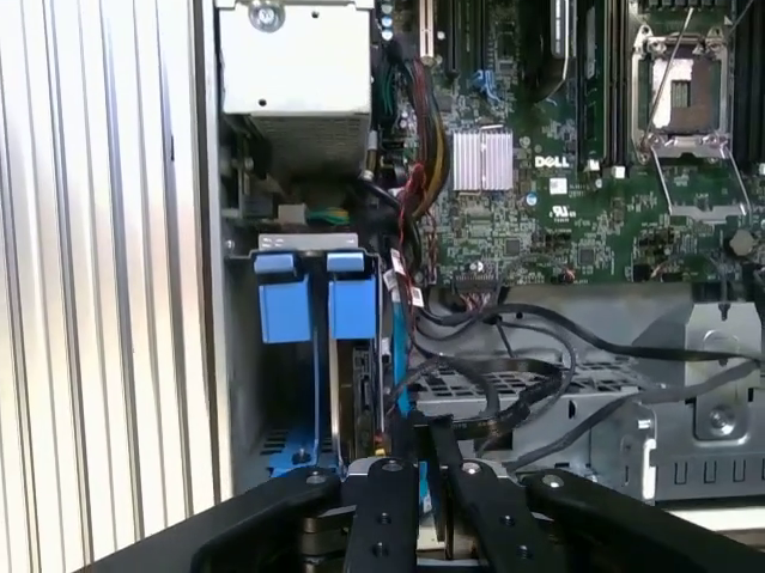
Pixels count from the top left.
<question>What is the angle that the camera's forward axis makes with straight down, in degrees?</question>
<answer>5</answer>
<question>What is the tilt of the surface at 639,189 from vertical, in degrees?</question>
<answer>87</answer>
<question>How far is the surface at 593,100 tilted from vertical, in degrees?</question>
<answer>15</answer>
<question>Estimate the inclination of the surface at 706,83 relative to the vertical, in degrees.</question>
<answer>89</answer>
